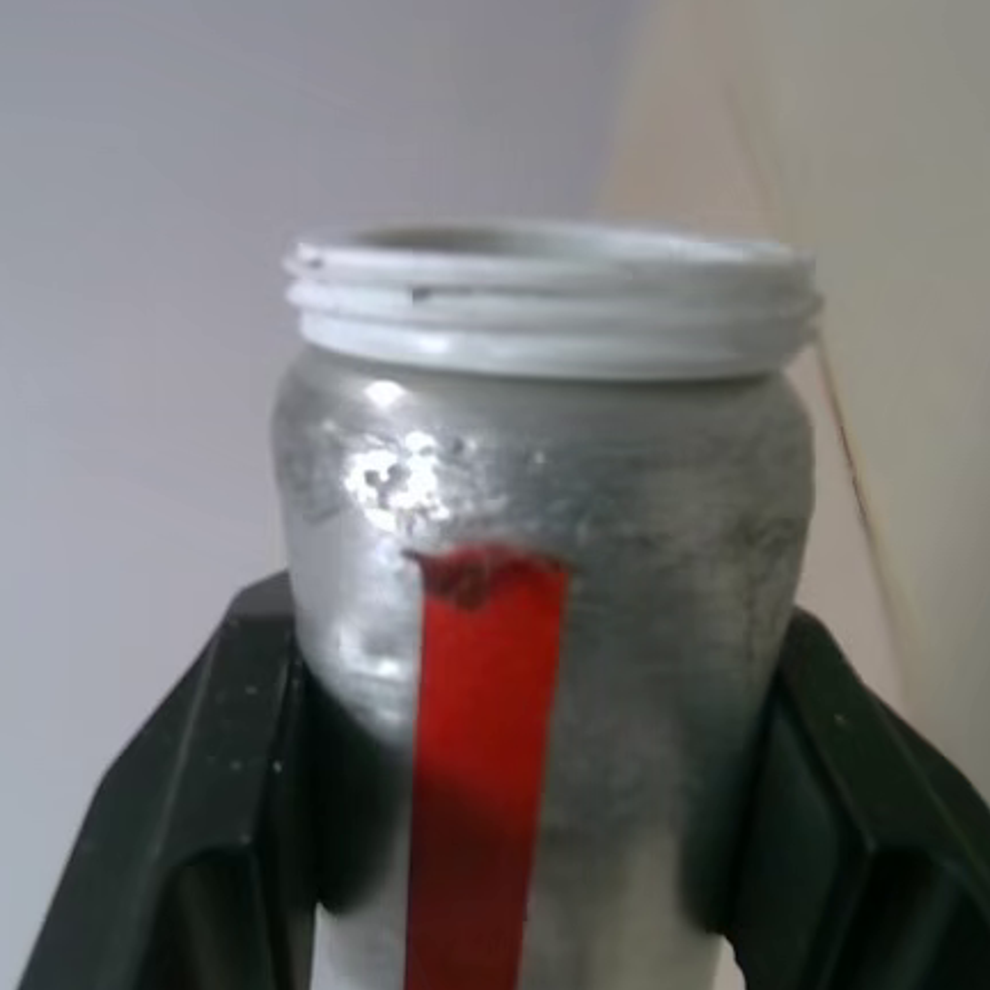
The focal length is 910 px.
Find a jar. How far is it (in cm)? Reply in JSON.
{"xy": [544, 677], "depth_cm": 6.1}
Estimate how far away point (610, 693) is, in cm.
6.2
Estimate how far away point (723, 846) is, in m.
0.073
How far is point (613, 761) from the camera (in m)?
0.064
